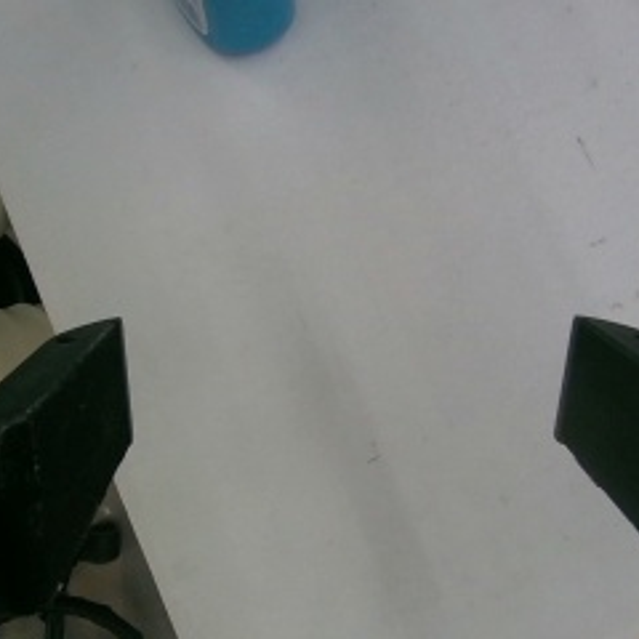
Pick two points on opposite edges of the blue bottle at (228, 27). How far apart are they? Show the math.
Actual span ≈ 4.0 cm
Edge pixels: (193, 27), (286, 27)
Apparent span = 286 − 193 = 93 px
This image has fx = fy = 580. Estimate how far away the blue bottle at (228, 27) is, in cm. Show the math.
Depth = focal length × actual span / apparent span = 580 × 4.0 / 93 = 24.9 cm
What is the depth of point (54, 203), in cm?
25.3
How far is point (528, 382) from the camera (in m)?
0.24
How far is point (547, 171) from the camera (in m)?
0.25
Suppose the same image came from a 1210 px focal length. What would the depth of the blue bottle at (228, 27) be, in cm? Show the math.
Depth = focal length × actual span / apparent span = 1210 × 4.0 / 93 = 52.0 cm
